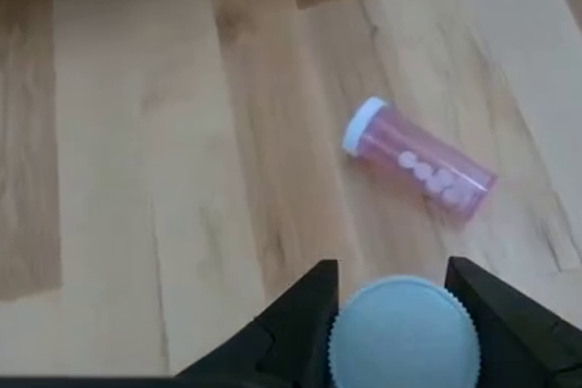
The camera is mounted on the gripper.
Relative to the small bottle at (403, 352), is the camera's pointing error a leftward one?
(A) no
(B) yes
(B)
Which vertical edge of the picture, left or right, is furthest from the pink bottle at (420, 164)?
(A) left
(B) right
(A)
If you stood behind the camera looking the way it points, which hand would be on the side of the small bottle at (403, 352): left or right?
(A) right
(B) left
(A)
